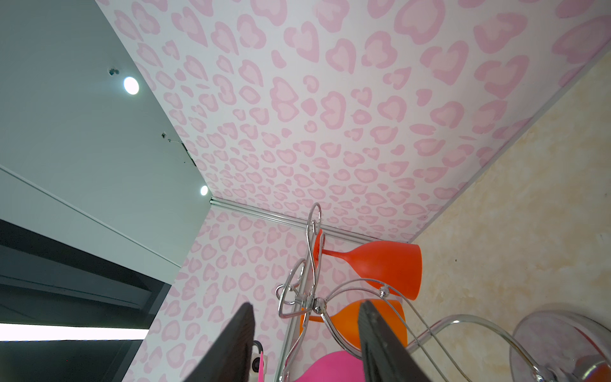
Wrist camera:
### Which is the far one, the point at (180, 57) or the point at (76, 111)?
point at (76, 111)

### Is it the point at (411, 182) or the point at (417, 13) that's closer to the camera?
point at (417, 13)

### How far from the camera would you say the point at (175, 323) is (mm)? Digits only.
855

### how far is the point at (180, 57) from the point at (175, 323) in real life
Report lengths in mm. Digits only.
893

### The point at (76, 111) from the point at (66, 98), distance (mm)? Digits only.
80

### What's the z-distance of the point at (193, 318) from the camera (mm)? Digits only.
863

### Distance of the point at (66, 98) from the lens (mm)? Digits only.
1339

